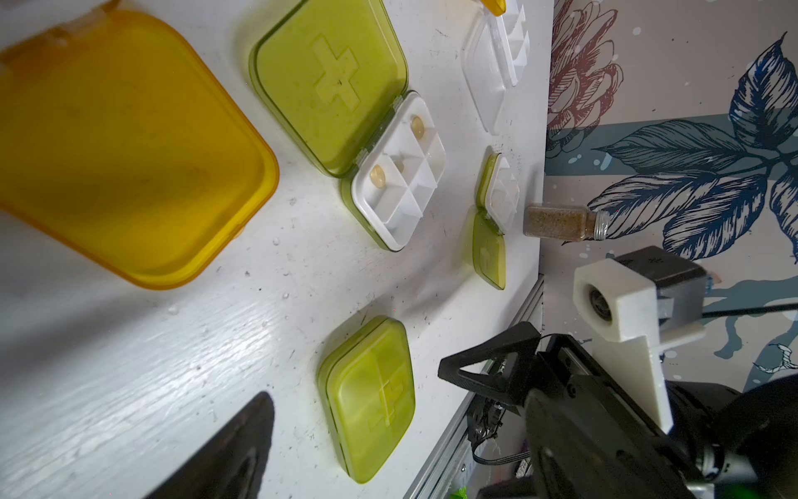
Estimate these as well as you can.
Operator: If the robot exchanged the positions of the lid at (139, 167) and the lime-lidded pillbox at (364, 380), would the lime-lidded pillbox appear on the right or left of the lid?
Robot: Left.
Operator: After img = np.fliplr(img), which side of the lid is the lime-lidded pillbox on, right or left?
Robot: Left.
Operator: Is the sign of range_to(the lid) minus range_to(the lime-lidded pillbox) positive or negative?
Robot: Negative.
